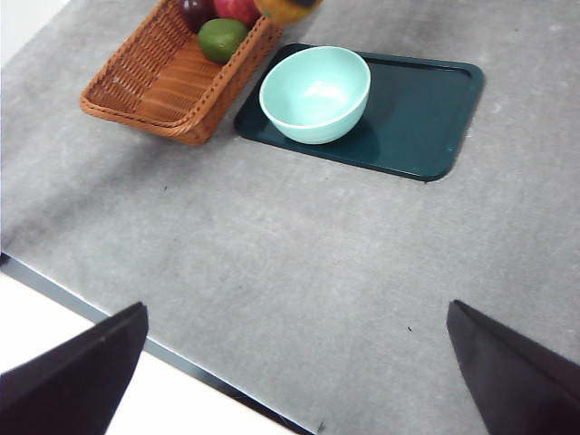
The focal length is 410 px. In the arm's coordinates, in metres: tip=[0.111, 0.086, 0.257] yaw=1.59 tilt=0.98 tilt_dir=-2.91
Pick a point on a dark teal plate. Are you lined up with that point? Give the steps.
Dark teal plate: pixel (417, 117)
Going straight down, the gripper lands at: (388, 419)
Offset right in the picture ≈ 0.067 m
Offset up in the picture ≈ 0.298 m
Picture right, in the arm's axes = (cos(yaw), sin(yaw)) = (cos(1.59), sin(1.59)) = (-0.019, 1.000)
Picture up, in the arm's axes = (-sin(yaw), cos(yaw)) = (-1.000, -0.019)
Move = offset right × picture right + offset up × picture up = 0.067 × (-0.019, 1.000) + 0.298 × (-1.000, -0.019) = (-0.299, 0.061) m
New position = tip + move = (0.111, 0.086) + (-0.299, 0.061) = (-0.188, 0.147) m
Distance to move = √((-0.299)² + 0.061²) = 0.305 m
Lined up (within 0.02 m)? 0.305 ≥ 0.02, so no
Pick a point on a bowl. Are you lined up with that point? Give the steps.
Bowl: pixel (315, 93)
Going straight down, the gripper lands at: (388, 419)
Offset right in the picture ≈ -0.043 m
Offset up in the picture ≈ 0.350 m
Picture right, in the arm's axes = (cos(yaw), sin(yaw)) = (cos(1.59), sin(1.59)) = (-0.019, 1.000)
Picture up, in the arm's axes = (-sin(yaw), cos(yaw)) = (-1.000, -0.019)
Move = offset right × picture right + offset up × picture up = -0.043 × (-0.019, 1.000) + 0.350 × (-1.000, -0.019) = (-0.349, -0.050) m
New position = tip + move = (0.111, 0.086) + (-0.349, -0.050) = (-0.238, 0.036) m
Distance to move = √((-0.349)² + (-0.050)²) = 0.353 m
Lined up (within 0.02 m)? 0.353 ≥ 0.02, so no
